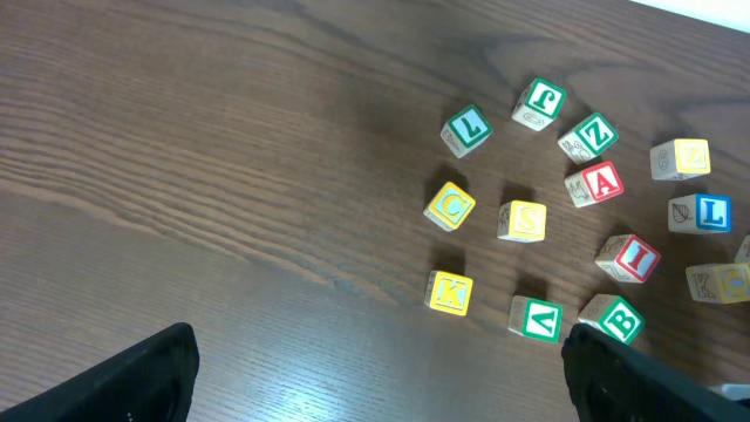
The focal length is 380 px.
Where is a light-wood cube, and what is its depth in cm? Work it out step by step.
Position in the image: (681, 157)
Opposite edges: (680, 140), (680, 179)
Apparent span = 179 - 140 = 39 px
Actual span ≈ 3.5 cm
Depth = focal length * actual span / apparent span = 380 * 3.5 / 39 = 34.1 cm
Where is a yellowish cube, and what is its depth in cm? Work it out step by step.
Position in the image: (449, 209)
Opposite edges: (437, 224), (462, 191)
Apparent span = sqrt((462 - 437)^2 + (224 - 191)^2) = 41 px
Actual span ≈ 3.5 cm
Depth = focal length * actual span / apparent span = 380 * 3.5 / 41 = 32.4 cm
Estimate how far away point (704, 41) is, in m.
0.376
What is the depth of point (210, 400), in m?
0.316
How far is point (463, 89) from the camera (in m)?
0.361
